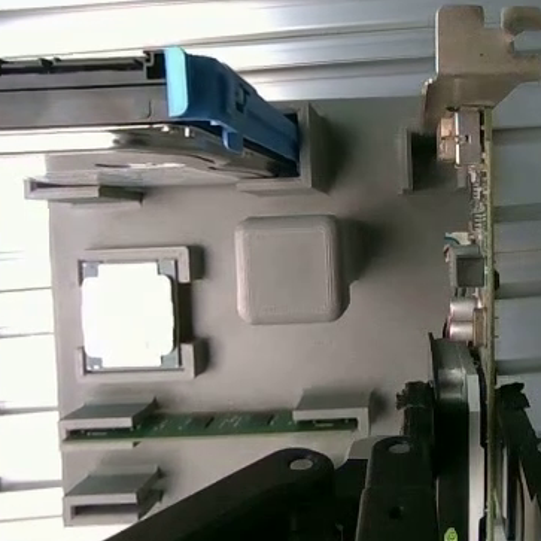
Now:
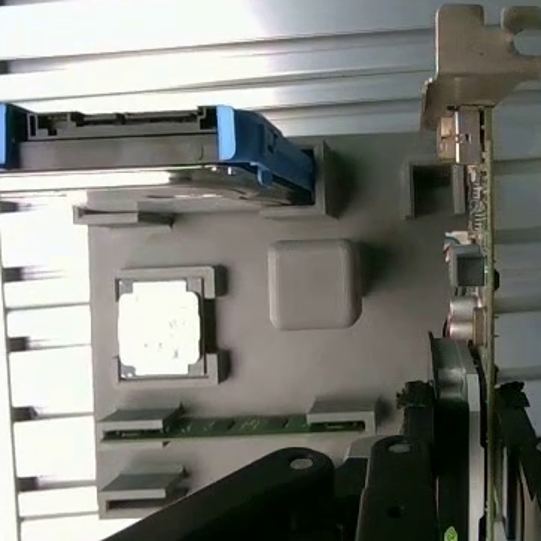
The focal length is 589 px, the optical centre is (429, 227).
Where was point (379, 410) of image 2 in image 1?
[373, 407]
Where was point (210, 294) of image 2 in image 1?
[185, 277]
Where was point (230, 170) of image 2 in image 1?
[187, 131]
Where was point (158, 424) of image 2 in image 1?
[127, 421]
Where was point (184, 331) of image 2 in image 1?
[156, 318]
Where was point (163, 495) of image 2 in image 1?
[134, 500]
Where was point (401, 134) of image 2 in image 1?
[400, 98]
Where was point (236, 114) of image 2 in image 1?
[188, 59]
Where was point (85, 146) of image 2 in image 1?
[4, 100]
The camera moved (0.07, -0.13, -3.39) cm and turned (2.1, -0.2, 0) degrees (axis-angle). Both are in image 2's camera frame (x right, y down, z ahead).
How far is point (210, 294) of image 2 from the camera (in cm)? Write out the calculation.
Match in image 1: (185, 277)
Lens distortion: small
Corrected for the turn = (185, 277) rotated by (-2.1, 0.2, 0) degrees = (186, 299)
Parallax in x = 186 - 210 = -24 px
Pixels from centre = 186 - 429 = -243 px
Depth = (focal length × move right - pixels from centre × move ahead) / parallax = (589 × 0.07 - (-243) × (-3.39)) / (-24) = (41.23 - 823.77) / (-24) = -782.54 / (-24) = 32.6 cm
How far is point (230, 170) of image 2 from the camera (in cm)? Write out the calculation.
Match in image 1: (187, 131)
Lens distortion: small
Corrected for the turn = (187, 131) rotated by (-2.1, 0.2, 0) degrees = (191, 153)
Parallax in x = 191 - 230 = -39 px
Pixels from centre = 191 - 429 = -238 px
Depth = (focal length × move right - pixels from centre × move ahead) / parallax = (589 × 0.07 - (-238) × (-3.39)) / (-39) = (41.23 - 806.82) / (-39) = -765.59 / (-39) = 19.6 cm
